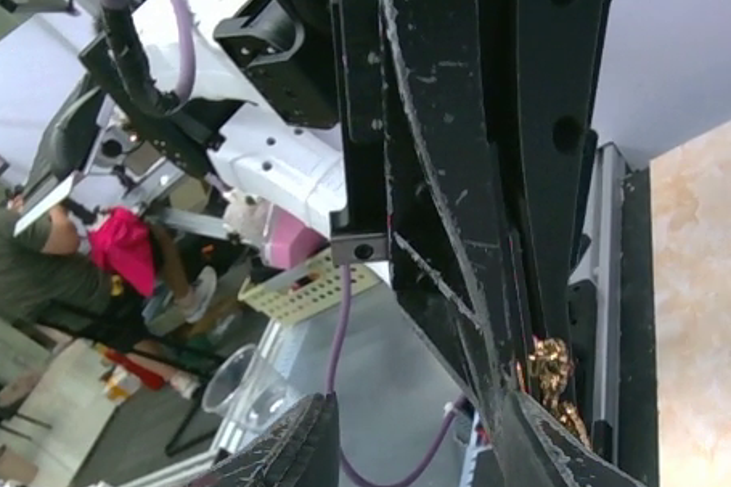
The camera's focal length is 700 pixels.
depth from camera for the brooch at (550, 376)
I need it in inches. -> ~5.9 inches.
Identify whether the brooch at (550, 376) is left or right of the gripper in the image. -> Right.
